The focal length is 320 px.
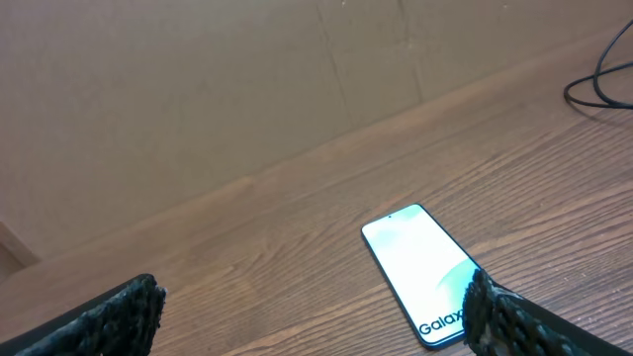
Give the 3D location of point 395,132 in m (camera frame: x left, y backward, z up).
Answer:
(-0.138, -0.573, 0.083)

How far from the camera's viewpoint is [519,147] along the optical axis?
408 mm

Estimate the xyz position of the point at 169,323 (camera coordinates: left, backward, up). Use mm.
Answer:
(165, -357, -163)

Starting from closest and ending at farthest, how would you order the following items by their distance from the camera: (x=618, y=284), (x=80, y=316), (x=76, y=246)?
(x=80, y=316)
(x=618, y=284)
(x=76, y=246)

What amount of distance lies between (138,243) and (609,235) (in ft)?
2.033

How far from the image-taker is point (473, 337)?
0.095 meters

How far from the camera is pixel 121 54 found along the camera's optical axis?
0.513m

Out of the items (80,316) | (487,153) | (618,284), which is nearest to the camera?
(80,316)

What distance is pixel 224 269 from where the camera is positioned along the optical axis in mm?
406

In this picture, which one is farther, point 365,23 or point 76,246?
point 76,246

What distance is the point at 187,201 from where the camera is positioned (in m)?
0.628

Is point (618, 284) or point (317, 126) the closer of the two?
point (618, 284)

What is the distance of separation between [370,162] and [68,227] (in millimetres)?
580

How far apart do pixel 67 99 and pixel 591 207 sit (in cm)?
72.1

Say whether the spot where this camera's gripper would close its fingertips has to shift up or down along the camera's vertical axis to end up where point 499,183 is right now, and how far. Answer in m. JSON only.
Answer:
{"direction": "up", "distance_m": 0.028}

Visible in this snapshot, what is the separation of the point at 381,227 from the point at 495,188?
13.7cm

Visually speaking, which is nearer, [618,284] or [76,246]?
[618,284]

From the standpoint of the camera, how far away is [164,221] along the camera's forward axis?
58.7cm

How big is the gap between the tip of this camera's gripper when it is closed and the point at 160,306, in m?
0.048

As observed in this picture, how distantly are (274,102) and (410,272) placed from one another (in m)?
0.406

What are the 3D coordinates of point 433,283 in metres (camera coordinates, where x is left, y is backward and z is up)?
(-0.100, -0.277, -0.091)

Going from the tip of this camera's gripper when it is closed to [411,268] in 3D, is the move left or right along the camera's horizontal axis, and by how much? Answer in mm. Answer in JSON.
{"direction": "right", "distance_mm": 89}

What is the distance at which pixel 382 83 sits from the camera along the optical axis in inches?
24.18

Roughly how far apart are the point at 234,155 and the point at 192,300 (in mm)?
302

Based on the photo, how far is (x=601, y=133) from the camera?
0.379 metres

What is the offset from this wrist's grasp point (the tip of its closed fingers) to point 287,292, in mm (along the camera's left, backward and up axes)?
(31, -241, -85)

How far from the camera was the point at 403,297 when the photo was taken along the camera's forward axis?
0.908 feet
